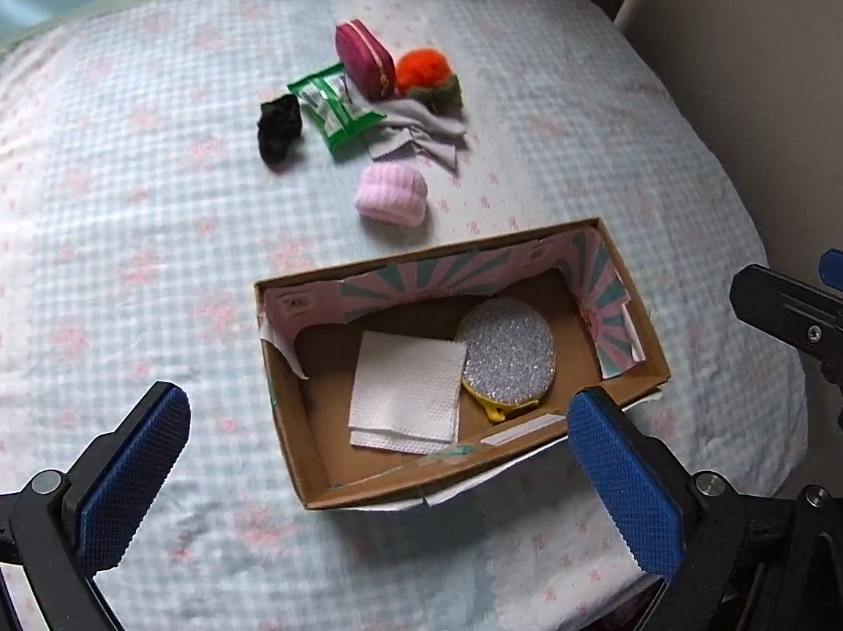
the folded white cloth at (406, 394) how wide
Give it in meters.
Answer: About 0.098 meters.
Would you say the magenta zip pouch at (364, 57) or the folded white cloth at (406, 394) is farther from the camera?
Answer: The magenta zip pouch.
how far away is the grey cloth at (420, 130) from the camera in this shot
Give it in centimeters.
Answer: About 52.5 centimeters.
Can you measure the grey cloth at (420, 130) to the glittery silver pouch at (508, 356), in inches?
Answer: About 11.2 inches.
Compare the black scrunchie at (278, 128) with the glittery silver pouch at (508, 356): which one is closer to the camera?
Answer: The glittery silver pouch.
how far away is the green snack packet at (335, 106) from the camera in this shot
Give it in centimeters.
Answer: About 49.1 centimeters.
